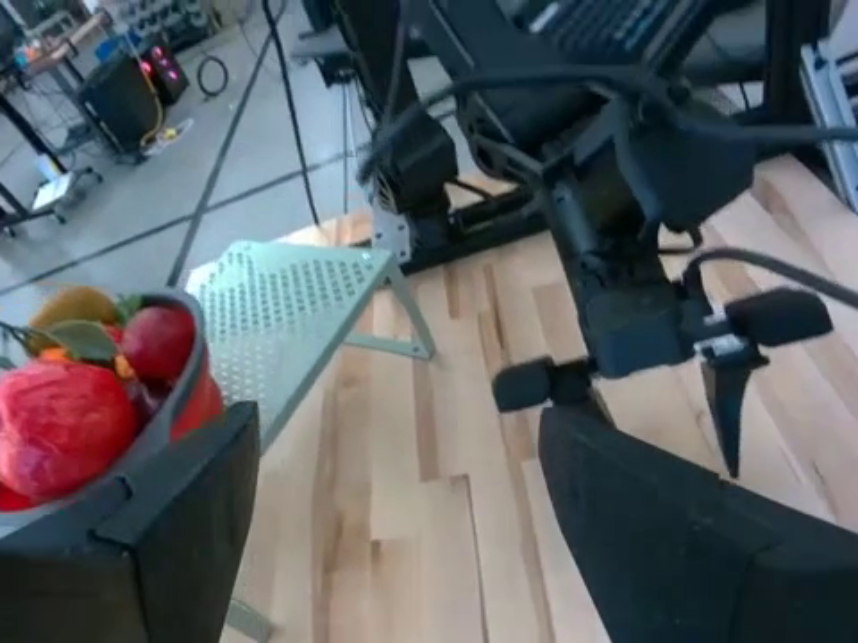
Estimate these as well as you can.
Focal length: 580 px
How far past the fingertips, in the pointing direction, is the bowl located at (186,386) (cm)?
22.7 centimetres
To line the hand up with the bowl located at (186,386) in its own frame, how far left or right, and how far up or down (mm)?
left 111 millimetres, then down 101 millimetres
